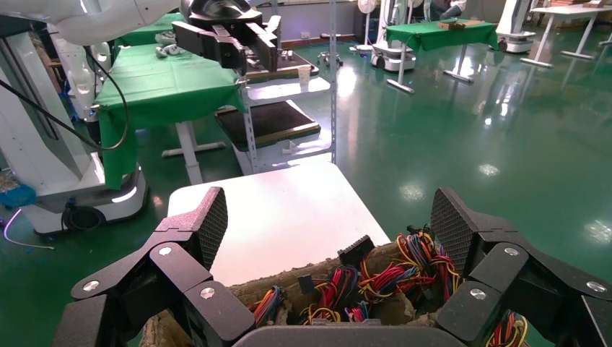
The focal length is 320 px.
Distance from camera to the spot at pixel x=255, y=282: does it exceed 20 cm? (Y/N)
Y.
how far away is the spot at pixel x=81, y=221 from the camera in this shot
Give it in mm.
1730 mm.
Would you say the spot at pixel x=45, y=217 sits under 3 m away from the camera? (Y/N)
Y.
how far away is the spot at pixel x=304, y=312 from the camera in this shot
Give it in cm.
42.6 cm.
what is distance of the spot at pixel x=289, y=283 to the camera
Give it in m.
0.415 m.
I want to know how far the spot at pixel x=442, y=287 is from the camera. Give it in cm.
39.6 cm.
